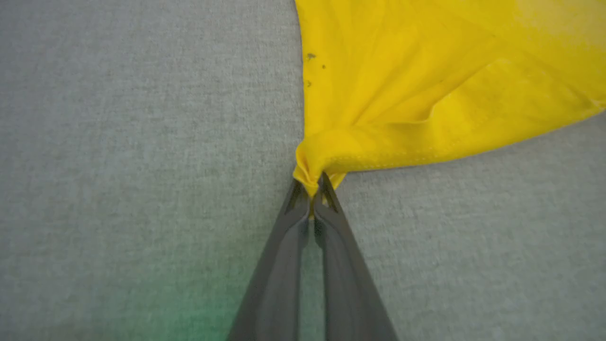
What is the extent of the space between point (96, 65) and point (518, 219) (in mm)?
220

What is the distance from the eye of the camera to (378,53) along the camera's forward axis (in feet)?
0.40

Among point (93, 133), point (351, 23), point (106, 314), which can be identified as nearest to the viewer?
point (106, 314)

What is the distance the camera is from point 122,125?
105 millimetres

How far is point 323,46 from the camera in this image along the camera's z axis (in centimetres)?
12.4

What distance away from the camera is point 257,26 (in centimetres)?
13.0

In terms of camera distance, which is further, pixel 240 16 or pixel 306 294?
pixel 240 16

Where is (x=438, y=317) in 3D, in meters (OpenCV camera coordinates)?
(0.052, 0.059, 0.084)

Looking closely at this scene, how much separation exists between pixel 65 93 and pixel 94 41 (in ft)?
0.12

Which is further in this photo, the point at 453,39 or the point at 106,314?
the point at 453,39

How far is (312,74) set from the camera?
0.12 metres

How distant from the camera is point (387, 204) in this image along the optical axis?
98 millimetres

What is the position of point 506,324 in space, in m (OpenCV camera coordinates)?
(0.080, 0.063, 0.084)

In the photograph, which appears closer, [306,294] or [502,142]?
[306,294]

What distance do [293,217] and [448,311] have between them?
0.07m

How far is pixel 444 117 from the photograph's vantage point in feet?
0.35

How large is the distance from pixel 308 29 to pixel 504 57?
11.3 cm

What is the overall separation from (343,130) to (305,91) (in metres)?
0.03

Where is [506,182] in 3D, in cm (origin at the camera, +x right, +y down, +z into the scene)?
(9.5, 0.9, 10.4)

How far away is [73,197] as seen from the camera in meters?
0.09

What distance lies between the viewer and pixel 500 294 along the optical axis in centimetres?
8.8

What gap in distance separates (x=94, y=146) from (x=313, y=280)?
0.369 ft

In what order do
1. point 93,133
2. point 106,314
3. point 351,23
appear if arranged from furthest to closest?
point 351,23 → point 93,133 → point 106,314
